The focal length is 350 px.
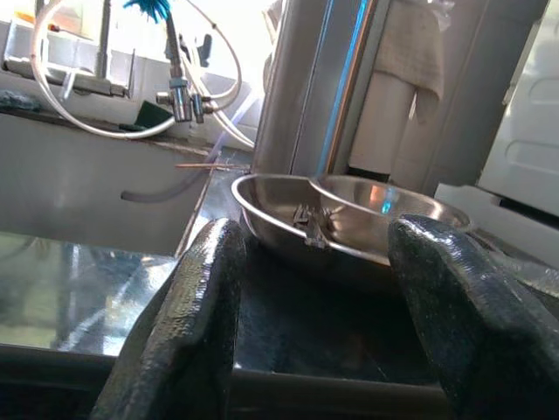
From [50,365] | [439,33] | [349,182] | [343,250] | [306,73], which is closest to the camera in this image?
[50,365]

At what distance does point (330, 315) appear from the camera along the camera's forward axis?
179mm

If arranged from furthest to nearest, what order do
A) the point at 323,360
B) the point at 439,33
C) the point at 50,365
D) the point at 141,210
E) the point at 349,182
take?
the point at 141,210
the point at 439,33
the point at 349,182
the point at 323,360
the point at 50,365

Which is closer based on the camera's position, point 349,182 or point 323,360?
point 323,360

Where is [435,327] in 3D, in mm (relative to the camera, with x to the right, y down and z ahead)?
(34, 27, 74)

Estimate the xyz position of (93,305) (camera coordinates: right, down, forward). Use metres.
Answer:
(-0.078, 0.043, 0.142)

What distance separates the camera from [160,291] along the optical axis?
67 millimetres

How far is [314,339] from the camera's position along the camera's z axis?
159 millimetres

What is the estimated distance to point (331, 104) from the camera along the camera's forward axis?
36.5 centimetres

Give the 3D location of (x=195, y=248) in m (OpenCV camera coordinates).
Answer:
(-0.019, 0.010, 0.079)

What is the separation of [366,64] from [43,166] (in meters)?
0.528

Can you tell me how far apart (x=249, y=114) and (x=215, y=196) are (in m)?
0.312

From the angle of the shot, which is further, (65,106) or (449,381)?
(65,106)

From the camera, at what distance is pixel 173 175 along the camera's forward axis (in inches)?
22.88

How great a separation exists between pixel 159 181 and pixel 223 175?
0.217 meters

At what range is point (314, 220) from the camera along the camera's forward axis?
0.901 feet

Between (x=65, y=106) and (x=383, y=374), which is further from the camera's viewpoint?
(x=65, y=106)

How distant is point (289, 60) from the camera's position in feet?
1.195

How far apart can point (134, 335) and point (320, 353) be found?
109mm

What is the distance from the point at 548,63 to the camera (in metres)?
0.466

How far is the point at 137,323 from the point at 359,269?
133 millimetres

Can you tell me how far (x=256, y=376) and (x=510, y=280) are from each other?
101 millimetres

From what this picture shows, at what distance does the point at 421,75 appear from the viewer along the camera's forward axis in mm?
497
